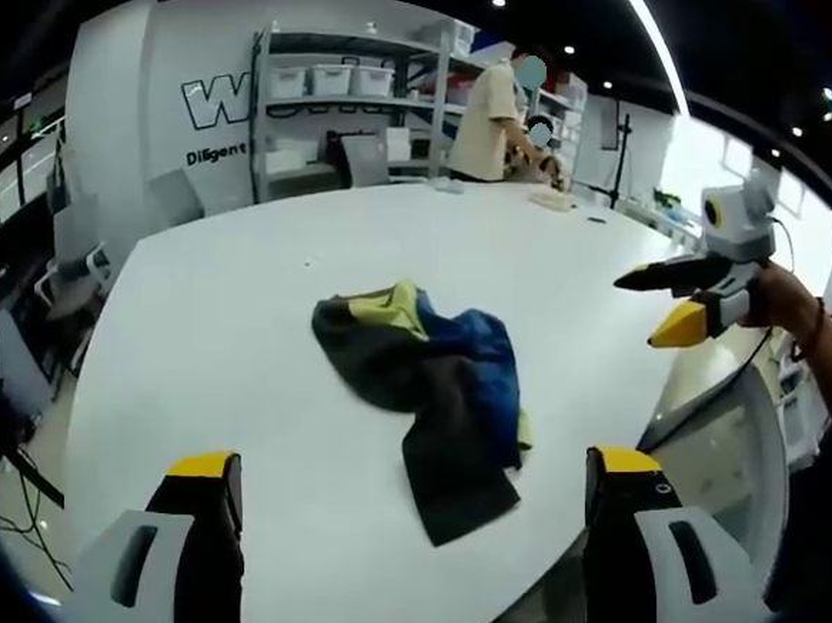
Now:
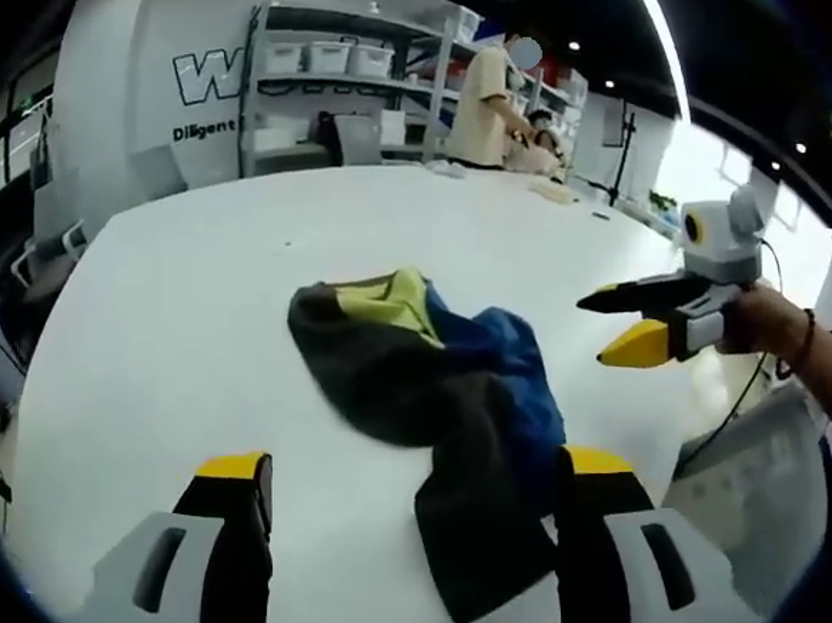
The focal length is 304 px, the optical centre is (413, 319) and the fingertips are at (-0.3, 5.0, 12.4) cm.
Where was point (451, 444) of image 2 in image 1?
[428, 408]
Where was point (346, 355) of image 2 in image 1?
[356, 349]
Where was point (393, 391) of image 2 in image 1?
[389, 372]
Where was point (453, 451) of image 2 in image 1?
[428, 413]
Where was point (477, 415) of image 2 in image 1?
[447, 388]
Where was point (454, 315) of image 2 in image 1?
[437, 316]
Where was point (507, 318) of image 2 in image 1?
[482, 317]
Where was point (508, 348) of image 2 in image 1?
[481, 340]
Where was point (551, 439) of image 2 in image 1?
[506, 405]
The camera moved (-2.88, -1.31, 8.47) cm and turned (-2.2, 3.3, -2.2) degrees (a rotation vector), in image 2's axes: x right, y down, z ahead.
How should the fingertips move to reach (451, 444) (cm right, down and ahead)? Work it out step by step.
Match in image 1: (428, 408)
Lens distortion: too large to triangulate
Estimated depth ≈ 18.5 cm
Right of the camera ≈ 2.5 cm
Down from the camera ≈ 8.2 cm
From the fingertips = (right, down, depth) - fingertips = (2.5, 8.2, 18.5) - (-0.3, 5.0, 12.4) = (2.8, 3.2, 6.1) cm
Would closing now pinch that exact spot? no
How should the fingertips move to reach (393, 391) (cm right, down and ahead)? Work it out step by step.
Match in image 1: (389, 372)
Lens distortion: small
With the camera's turn undone = (389, 372) rotated by (2.2, -3.3, 2.2) degrees = (370, 359)
Disparity in y = 359 - 391 = -32 px
Pixels from centre = 359 - 319 = 40 px
Depth = (focal length × move down - pixels from centre × move ahead) / disparity = (304 × (-1.31) - 40 × 8.47) / (-32) = (-398.24 - 338.8) / (-32) = -737.04 / (-32) = 23.0 cm
Right of the camera = (x - centre x) × depth / focal length = (393 - 413) × 23.0 / 304 = -1.5 cm
Down from the camera = (y - centre y) × depth / focal length = (391 - 319) × 23.0 / 304 = 5.4 cm
From the fingertips = (right, down, depth) - fingertips = (-1.5, 5.4, 23.0) - (-0.3, 5.0, 12.4) = (-1.2, 0.4, 10.6) cm
Would closing now pinch that exact spot? no
